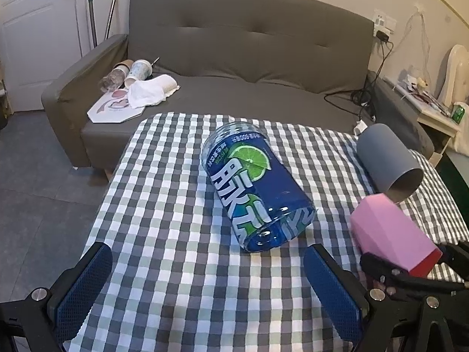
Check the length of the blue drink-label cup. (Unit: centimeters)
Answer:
12.5 cm
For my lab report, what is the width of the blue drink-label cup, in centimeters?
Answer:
6.2 cm
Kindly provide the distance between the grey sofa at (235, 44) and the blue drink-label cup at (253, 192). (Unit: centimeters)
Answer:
94.0 cm
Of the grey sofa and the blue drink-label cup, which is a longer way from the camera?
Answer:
the grey sofa
